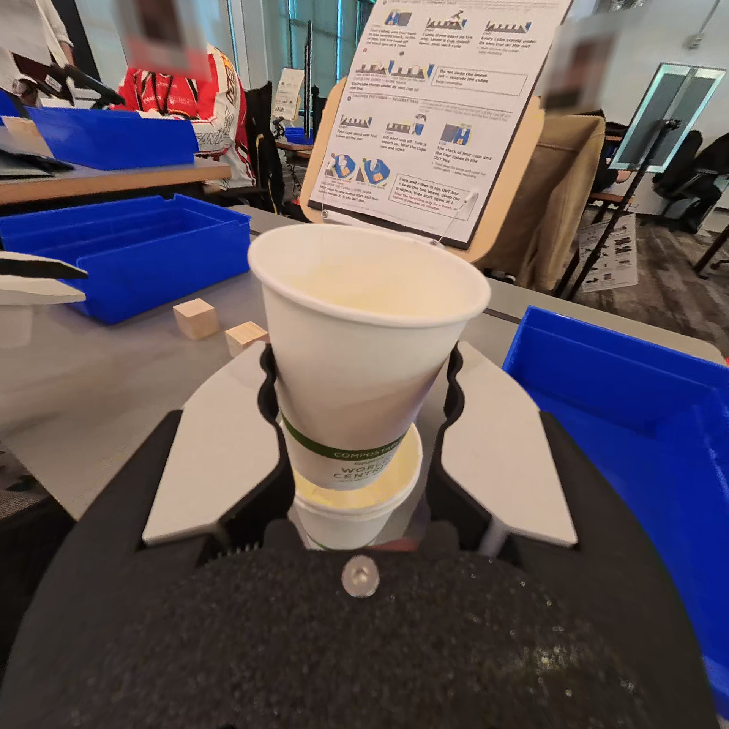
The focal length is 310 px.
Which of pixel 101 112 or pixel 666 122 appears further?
pixel 666 122

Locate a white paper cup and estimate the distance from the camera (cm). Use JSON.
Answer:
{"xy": [366, 335], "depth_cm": 8.7}

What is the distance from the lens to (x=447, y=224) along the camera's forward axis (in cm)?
45.0

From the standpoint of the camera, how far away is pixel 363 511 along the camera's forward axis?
162mm

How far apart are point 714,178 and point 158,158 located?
632.5 cm

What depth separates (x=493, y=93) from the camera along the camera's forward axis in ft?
1.373

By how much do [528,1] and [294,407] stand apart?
0.635m

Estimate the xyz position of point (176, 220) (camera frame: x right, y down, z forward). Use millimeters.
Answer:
(-392, -301, 637)

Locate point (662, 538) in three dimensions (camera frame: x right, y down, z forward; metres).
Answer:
(0.269, 0.157, 0.276)

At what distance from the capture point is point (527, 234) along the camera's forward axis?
1.600m

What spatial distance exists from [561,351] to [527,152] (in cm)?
27.3

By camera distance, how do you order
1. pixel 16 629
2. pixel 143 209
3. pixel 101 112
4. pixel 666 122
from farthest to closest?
1. pixel 666 122
2. pixel 101 112
3. pixel 143 209
4. pixel 16 629

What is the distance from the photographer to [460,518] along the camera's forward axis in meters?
0.069

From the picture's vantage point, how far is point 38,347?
0.389 m

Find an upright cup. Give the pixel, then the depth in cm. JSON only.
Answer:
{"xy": [355, 501], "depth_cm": 16.1}

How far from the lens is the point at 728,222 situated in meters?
4.559

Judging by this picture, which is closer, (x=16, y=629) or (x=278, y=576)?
(x=278, y=576)

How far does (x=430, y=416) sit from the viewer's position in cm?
36.6

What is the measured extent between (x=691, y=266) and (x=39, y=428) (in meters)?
5.083
